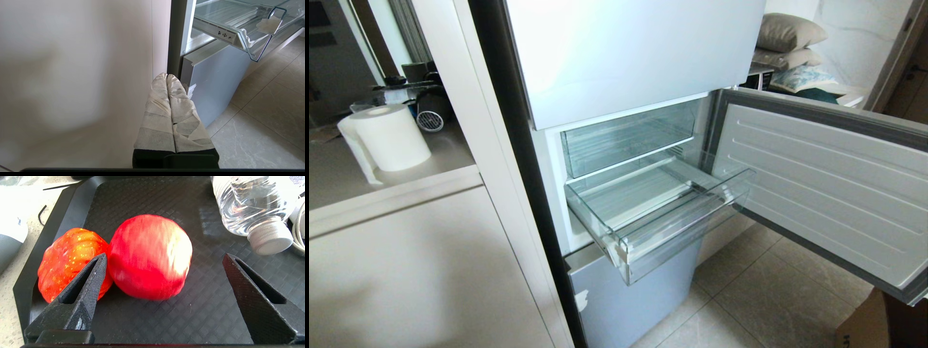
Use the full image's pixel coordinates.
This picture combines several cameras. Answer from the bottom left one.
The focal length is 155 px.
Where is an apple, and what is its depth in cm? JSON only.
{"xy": [150, 257], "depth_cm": 12.5}
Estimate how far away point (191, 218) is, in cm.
23.5
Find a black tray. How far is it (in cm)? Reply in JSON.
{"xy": [143, 195], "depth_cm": 27.6}
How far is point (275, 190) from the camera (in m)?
0.154
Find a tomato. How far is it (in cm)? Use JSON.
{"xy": [69, 259], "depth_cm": 14.3}
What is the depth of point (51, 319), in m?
0.064
